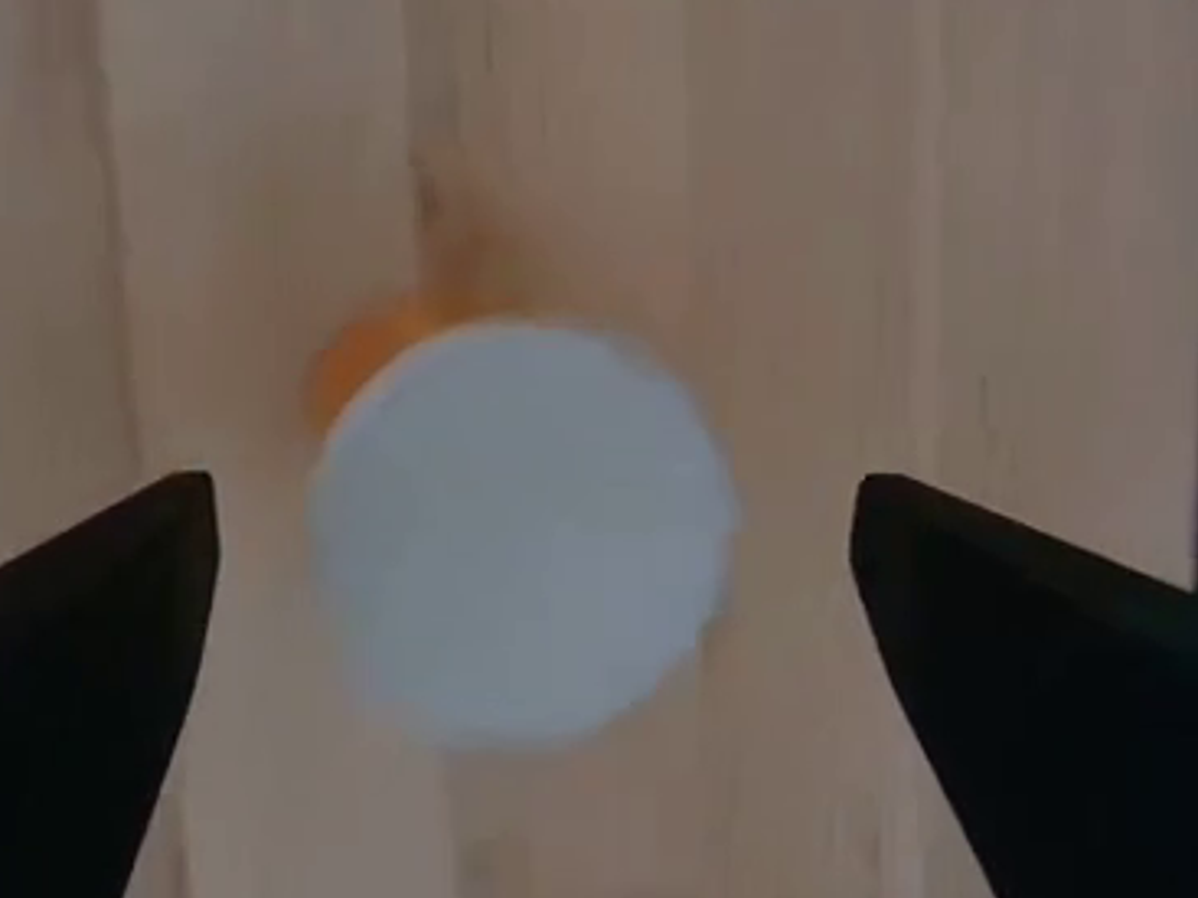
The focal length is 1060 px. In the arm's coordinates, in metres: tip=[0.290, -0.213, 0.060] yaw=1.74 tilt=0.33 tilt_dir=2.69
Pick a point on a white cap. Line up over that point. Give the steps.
White cap: at (523, 605)
Spot straight below the gripper: (544, 524)
Gap right in the picture ≈ -0.002 m
Gap up in the picture ≈ -0.009 m
Picture right, in the arm's axes = (cos(yaw), sin(yaw)) = (cos(1.74), sin(1.74)) = (-0.168, 0.986)
Picture up, in the arm's axes = (-sin(yaw), cos(yaw)) = (-0.986, -0.168)
Move = gap right * picture right + gap up * picture up = -0.002 * (-0.168, 0.986) + (-0.009) * (-0.986, -0.168) = (0.009, 0.000) m
Target = tip + move = (0.290, -0.213) + (0.009, 0.000) = (0.299, -0.213) m
Distance to move = sqrt(0.009^2 + 0.000^2) = 0.009 m
Already lined up (within 0.02 m)? 0.009 < 0.02, so yes
